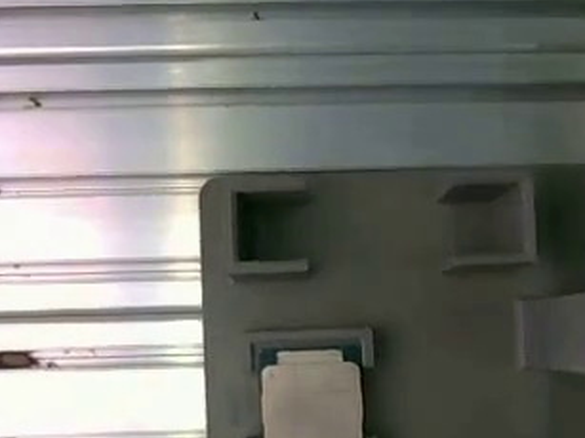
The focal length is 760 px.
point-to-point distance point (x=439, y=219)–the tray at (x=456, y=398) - 0.080 metres
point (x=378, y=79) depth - 0.353 metres
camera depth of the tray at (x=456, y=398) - 0.328 metres
